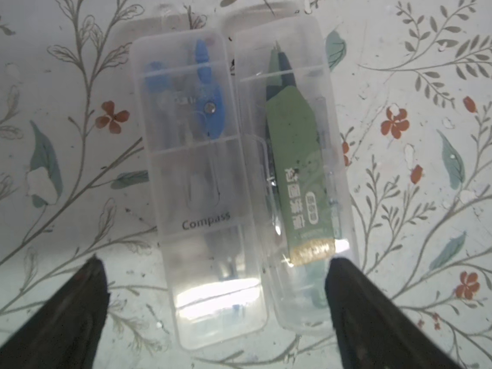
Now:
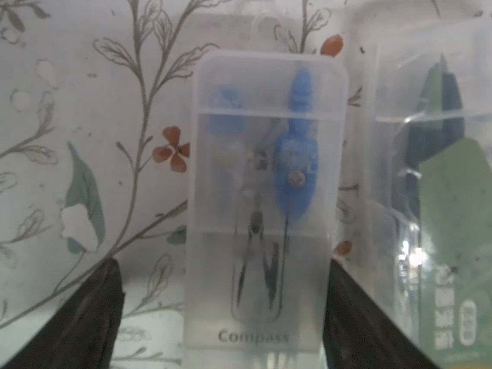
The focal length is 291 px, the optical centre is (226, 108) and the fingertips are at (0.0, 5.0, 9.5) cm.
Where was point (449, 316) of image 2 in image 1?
[299, 203]
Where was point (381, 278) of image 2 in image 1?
[256, 185]
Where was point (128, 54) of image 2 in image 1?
[73, 54]
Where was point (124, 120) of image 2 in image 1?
[72, 100]
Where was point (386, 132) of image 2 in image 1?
[249, 87]
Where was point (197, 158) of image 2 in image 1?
[142, 107]
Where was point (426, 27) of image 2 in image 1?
[265, 22]
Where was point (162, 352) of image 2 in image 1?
[114, 281]
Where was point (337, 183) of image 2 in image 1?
[233, 110]
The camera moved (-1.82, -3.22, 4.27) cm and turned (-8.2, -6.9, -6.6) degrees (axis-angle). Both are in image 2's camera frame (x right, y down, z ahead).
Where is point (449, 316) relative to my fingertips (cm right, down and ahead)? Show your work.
In image 1: (299, 203)
Lens distortion: small
Corrected for the turn = (299, 203) rotated by (8.2, 6.9, 6.6) degrees = (325, 171)
Parallax in y = 171 - 316 = -145 px
Pixels from centre = 171 - 108 = 63 px
Depth = (focal length × move down - pixels from centre × move ahead) / parallax = (291 × (-3.22) - 63 × 4.27) / (-145) = (-937.02 - 269.01) / (-145) = -1206.03 / (-145) = 8.3 cm
Right of the camera ≈ 6.4 cm
Down from the camera ≈ 5.6 cm
Offset = (right, down, depth) - fingertips = (6.4, 5.6, 8.3) - (0.0, 5.0, 9.5) = (6.4, 0.6, -1.2) cm
Would closing now pinch that exact spot? no
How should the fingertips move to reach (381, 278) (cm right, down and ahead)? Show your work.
In image 1: (256, 185)
Lens distortion: small
Corrected for the turn = (256, 185) rotated by (8.2, 6.9, 6.6) degrees = (284, 148)
Parallax in y = 148 - 278 = -130 px
Pixels from centre = 148 - 108 = 40 px
Depth = (focal length × move down - pixels from centre × move ahead) / parallax = (291 × (-3.22) - 40 × 4.27) / (-130) = (-937.02 - 170.8) / (-130) = -1107.82 / (-130) = 8.5 cm
Right of the camera ≈ 4.6 cm
Down from the camera ≈ 4.7 cm
Offset = (right, down, depth) - fingertips = (4.6, 4.7, 8.5) - (0.0, 5.0, 9.5) = (4.6, -0.3, -1.0) cm
Would closing now pinch that exact spot? maybe
